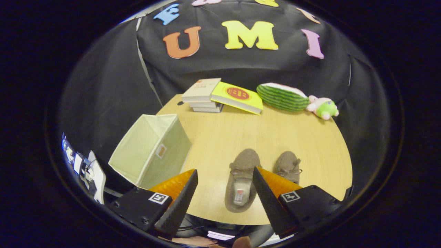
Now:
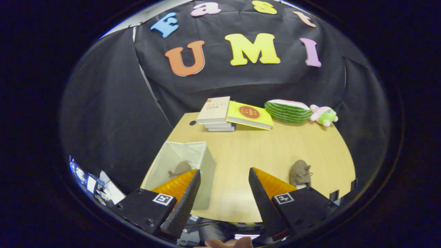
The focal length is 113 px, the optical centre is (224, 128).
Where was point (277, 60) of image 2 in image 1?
[275, 47]
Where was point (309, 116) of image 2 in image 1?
[306, 105]
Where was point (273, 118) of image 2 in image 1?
[264, 102]
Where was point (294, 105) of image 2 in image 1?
[289, 90]
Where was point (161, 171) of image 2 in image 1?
[132, 144]
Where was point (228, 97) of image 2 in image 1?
[218, 79]
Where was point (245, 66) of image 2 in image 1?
[240, 50]
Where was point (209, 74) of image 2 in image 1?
[203, 57]
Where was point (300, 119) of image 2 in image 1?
[295, 106]
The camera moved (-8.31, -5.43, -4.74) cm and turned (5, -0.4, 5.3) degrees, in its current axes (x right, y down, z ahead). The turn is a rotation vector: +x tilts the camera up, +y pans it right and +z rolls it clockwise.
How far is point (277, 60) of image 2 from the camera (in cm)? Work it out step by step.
Match in image 1: (275, 47)
Lens distortion: too large to triangulate
Estimated depth ≈ 55.0 cm
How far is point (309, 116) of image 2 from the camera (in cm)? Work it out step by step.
Match in image 1: (306, 105)
Lens distortion: too large to triangulate
Estimated depth ≈ 51.7 cm
